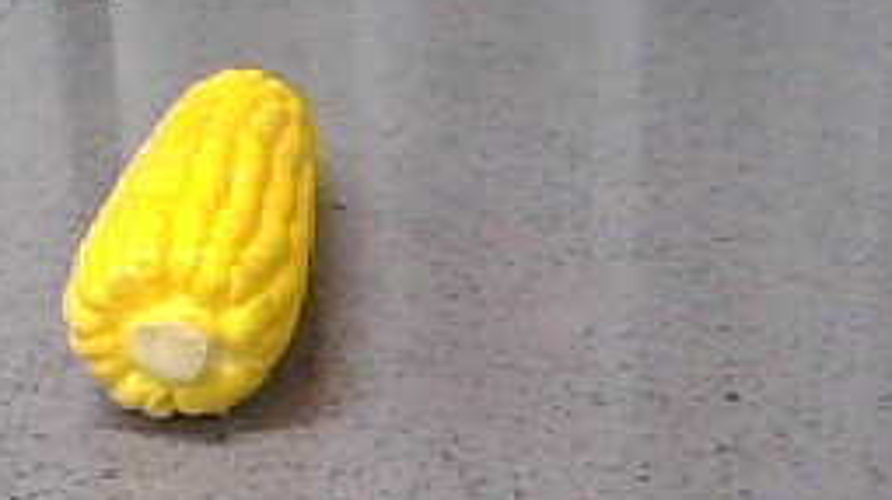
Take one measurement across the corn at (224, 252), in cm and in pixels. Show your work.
Actual size ≈ 5.3 cm
Edges: (109, 195), (310, 295)
Size in pixels = √((310 − 109)² + (295 − 195)²) = 225 px
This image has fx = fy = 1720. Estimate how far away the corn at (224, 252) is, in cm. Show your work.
Depth = focal length × actual size ÷ size in pixels = 1720 × 5.3 ÷ 225 = 40.5 cm
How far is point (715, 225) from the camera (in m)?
0.48
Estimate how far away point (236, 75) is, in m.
0.49
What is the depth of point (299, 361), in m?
0.41
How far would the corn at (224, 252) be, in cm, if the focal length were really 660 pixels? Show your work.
Depth = focal length × actual size ÷ size in pixels = 660 × 5.3 ÷ 225 = 15.5 cm
